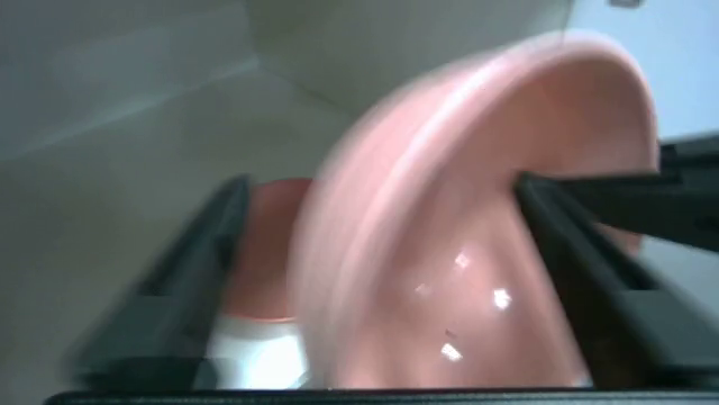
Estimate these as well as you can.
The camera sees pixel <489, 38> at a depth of 0.336 m.
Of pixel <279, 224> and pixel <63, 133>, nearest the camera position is pixel <279, 224>.
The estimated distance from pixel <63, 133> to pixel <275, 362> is 0.495 m.
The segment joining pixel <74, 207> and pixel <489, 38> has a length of 0.475 m.
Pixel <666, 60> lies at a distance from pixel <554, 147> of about 0.182 m.
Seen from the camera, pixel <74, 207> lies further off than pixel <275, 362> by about 0.131 m.
